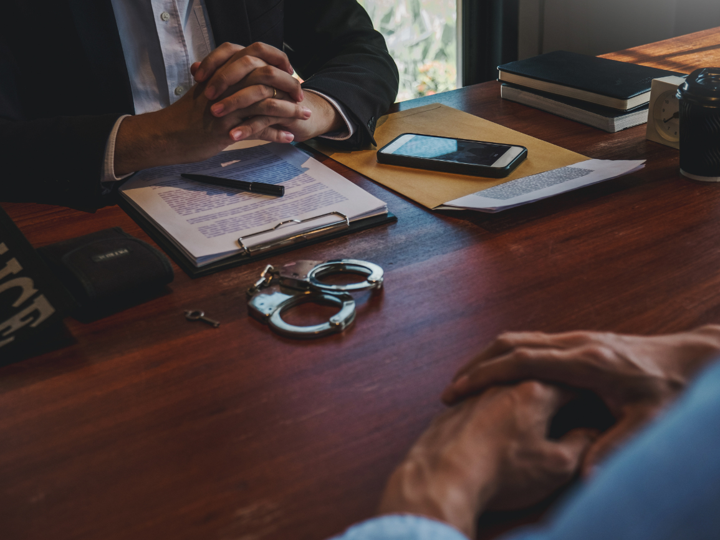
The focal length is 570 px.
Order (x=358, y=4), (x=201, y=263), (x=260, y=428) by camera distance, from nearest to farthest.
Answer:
(x=260, y=428) → (x=201, y=263) → (x=358, y=4)

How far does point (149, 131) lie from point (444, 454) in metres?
0.83

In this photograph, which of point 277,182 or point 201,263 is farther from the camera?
point 277,182

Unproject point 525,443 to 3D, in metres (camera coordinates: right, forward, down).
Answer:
(0.13, 0.44, 0.13)

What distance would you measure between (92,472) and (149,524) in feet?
0.28

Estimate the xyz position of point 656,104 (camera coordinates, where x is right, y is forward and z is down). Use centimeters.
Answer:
(55, 106, -31)

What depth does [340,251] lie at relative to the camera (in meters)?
0.81

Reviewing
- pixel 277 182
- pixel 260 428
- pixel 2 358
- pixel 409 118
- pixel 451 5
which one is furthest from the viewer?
pixel 451 5

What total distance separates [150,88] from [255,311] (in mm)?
987

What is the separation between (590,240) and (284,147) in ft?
2.07

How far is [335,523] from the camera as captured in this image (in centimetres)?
43

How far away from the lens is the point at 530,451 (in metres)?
0.44

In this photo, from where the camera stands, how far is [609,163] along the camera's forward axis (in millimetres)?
971

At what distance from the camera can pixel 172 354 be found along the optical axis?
63 cm

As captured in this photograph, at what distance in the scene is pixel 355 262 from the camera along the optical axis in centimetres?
75

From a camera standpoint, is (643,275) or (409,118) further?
(409,118)

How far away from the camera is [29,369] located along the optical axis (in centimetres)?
62

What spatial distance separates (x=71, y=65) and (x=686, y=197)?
126 cm

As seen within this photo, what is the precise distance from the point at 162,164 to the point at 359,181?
360 millimetres

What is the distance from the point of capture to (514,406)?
46 centimetres

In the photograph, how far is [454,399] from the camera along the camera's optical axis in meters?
0.51

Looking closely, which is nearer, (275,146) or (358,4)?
(275,146)

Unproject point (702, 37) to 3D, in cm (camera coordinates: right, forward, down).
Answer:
(106, 178, -72)
